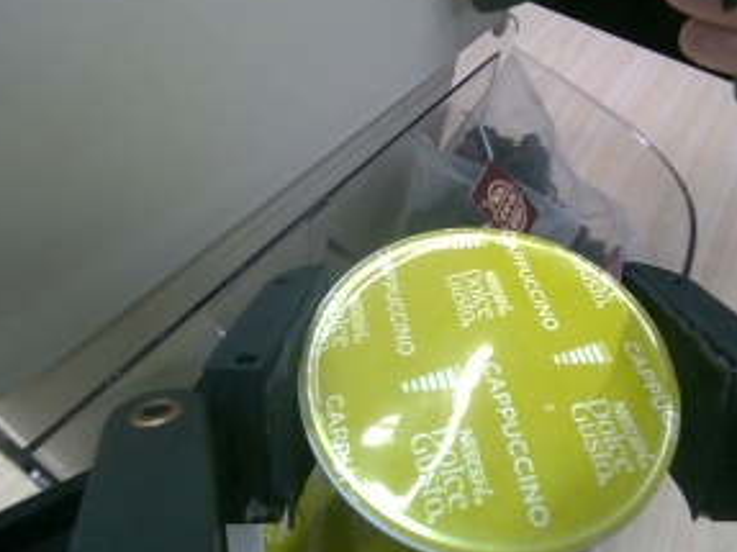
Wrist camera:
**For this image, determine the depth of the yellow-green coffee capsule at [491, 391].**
2.9 inches

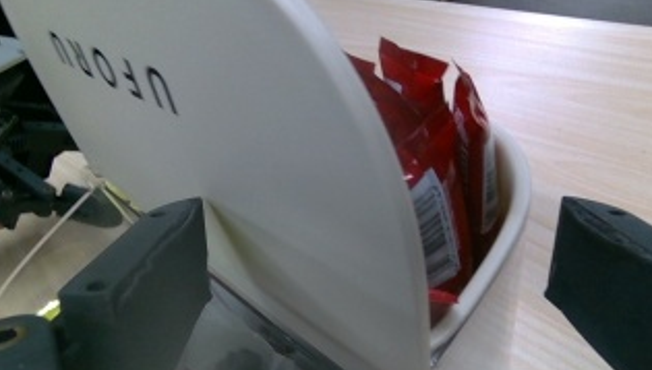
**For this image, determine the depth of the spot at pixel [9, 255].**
14.7 inches

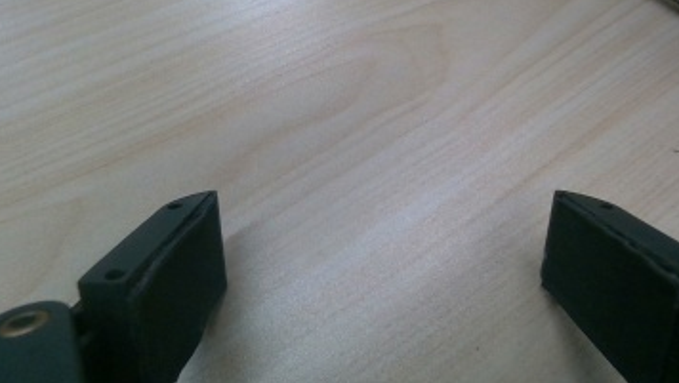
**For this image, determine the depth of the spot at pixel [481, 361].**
3.7 inches

